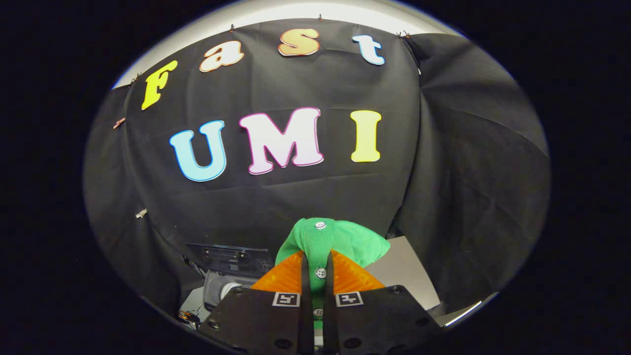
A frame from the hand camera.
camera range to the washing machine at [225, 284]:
0.467 m
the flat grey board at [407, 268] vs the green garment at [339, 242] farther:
the flat grey board
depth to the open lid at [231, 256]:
0.428 m
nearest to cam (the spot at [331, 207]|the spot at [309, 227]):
the spot at [309, 227]
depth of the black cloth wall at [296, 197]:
0.832 m
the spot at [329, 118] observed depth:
0.687 m
